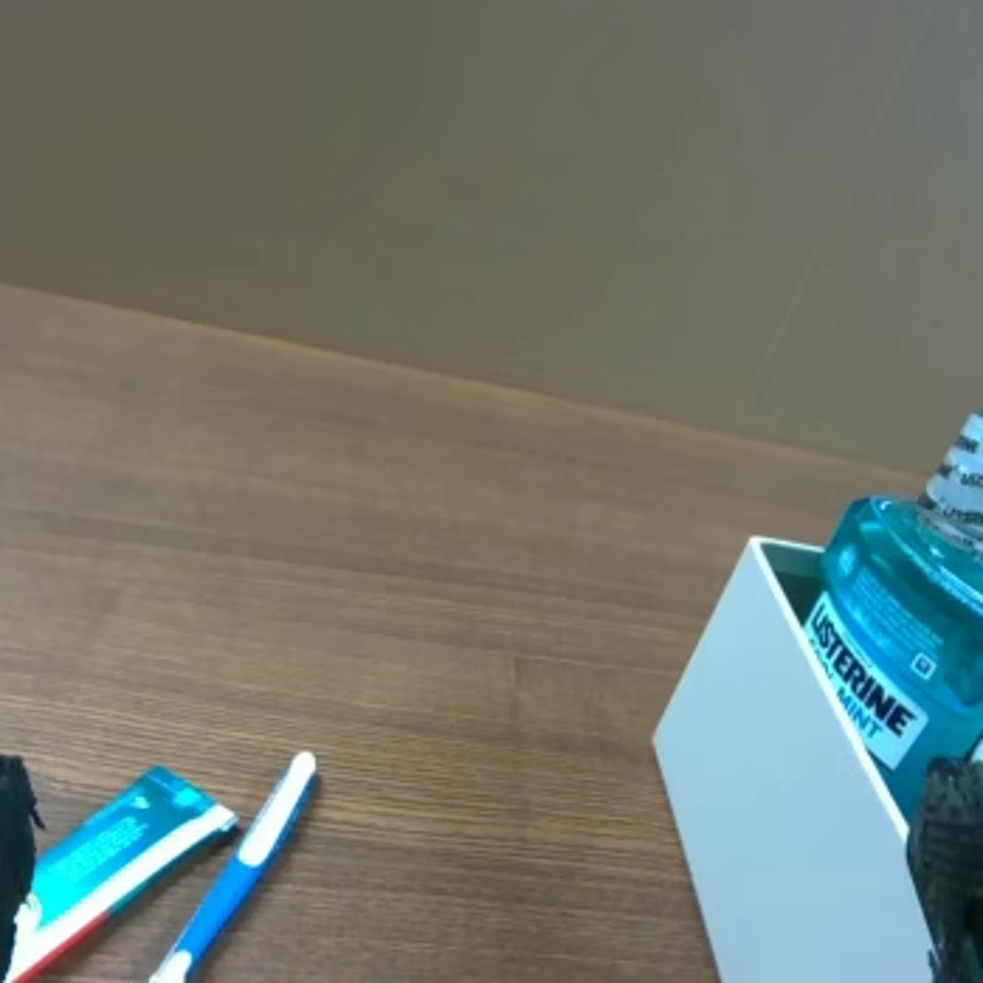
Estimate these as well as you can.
How big is the gap between the gripper tips and the blue bottle near (930, 626), in millimeters? Digits only.
Answer:
203
How far forward must the end effector still travel before its fingertips come level with the blue-and-white toothbrush near (291, 795), in millimeters? Digits only.
Answer:
142
Looking at the image, is the blue-and-white toothbrush near (291, 795) situated on the gripper's left or right?
Answer:
left
